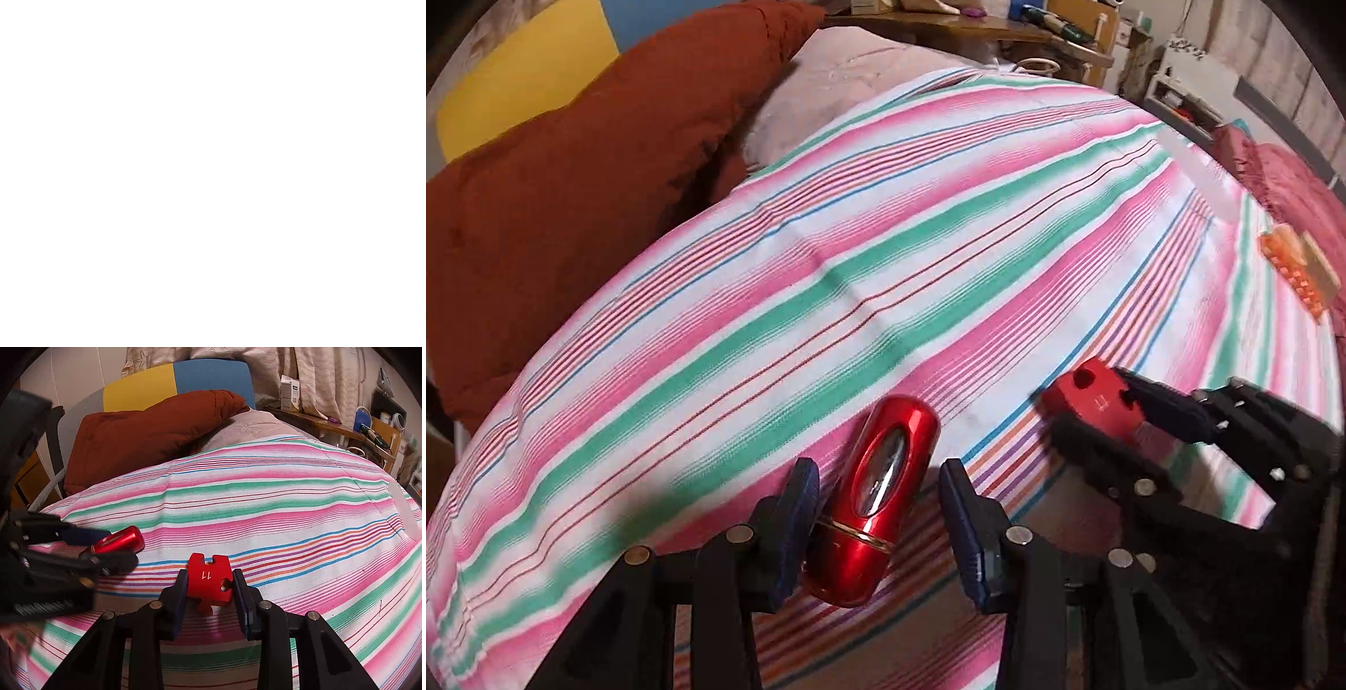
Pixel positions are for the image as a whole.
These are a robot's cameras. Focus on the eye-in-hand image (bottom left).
the camera and pixel column 173, row 597 less than 0.19m apart? yep
how far is it the rust-brown pillow at column 148, row 431 to the pale quilt at column 250, row 426
Tell me briefly. Best guess: 0.268m.
Which has the lower depth value, the rust-brown pillow at column 148, row 431 or the pale quilt at column 250, row 426? Tell me briefly. Looks like the rust-brown pillow.
